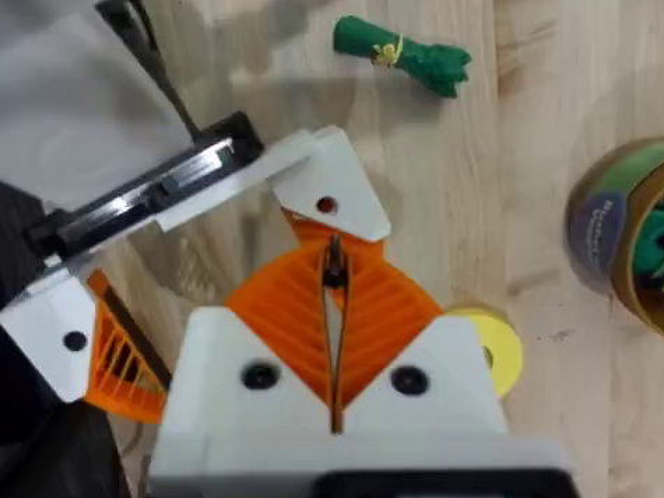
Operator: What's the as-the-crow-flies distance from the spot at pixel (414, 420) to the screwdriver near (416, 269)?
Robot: This photo doesn't show any screwdriver.
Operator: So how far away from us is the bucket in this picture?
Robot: 365 millimetres.
